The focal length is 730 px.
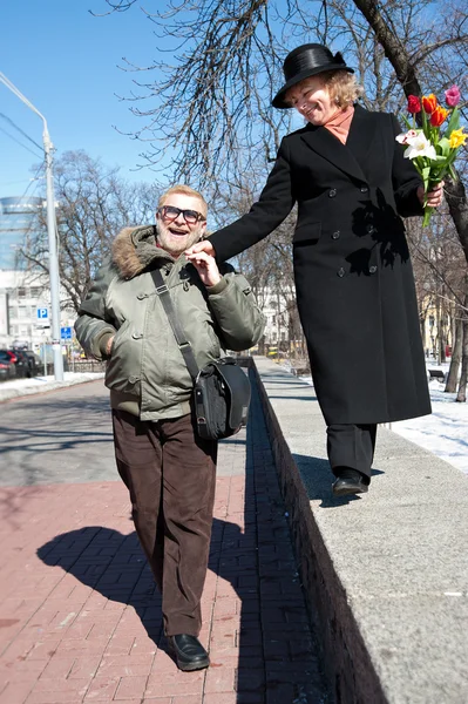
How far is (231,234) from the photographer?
3055mm

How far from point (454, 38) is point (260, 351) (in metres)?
43.1

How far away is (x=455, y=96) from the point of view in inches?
108

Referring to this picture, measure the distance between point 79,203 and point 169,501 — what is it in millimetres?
44612

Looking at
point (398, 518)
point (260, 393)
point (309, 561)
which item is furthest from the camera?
point (260, 393)

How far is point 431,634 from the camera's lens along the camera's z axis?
174cm

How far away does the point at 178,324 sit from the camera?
3.09m

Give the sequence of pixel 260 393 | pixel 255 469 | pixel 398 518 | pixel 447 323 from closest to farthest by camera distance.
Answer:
pixel 398 518 → pixel 255 469 → pixel 260 393 → pixel 447 323

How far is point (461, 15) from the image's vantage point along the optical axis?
9.05 m

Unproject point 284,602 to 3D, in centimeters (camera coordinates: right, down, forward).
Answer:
(27, 132, 383)

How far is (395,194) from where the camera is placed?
9.76 ft

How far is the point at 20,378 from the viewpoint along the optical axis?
34219 mm

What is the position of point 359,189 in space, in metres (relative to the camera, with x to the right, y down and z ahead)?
(0.51, -0.66, 2.96)

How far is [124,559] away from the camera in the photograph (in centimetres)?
480

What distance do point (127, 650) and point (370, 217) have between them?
7.25 ft

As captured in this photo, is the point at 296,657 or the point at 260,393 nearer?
the point at 296,657

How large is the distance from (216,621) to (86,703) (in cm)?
93

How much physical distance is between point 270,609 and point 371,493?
962 mm

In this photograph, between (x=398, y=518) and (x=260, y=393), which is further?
(x=260, y=393)

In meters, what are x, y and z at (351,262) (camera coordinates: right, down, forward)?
(0.48, -0.37, 2.97)

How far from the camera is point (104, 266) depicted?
330cm

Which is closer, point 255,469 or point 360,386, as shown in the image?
point 360,386

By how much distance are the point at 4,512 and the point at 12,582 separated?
208 cm
